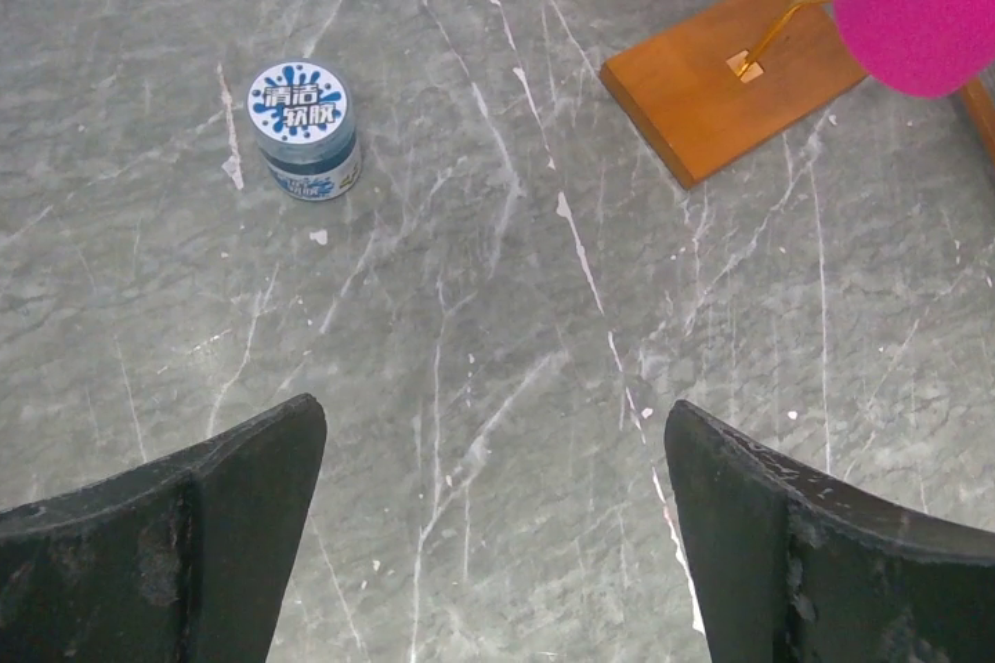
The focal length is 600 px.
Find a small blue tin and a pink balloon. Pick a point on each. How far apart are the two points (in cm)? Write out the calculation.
Small blue tin: at (300, 102), depth ~ 36.2 cm
Pink balloon: at (922, 42), depth ~ 28.7 cm
Difference in the image plane ~ 32.9 cm
Depth difference = 36.2 - 28.7 = 7.5 cm
Straight-line distance = sqrt(difference in the image plane**2 + depth difference**2) = sqrt(32.9**2 + 7.5**2) = 33.7 cm
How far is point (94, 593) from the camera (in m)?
0.069
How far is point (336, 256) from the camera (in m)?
0.412
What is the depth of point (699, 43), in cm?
48.3
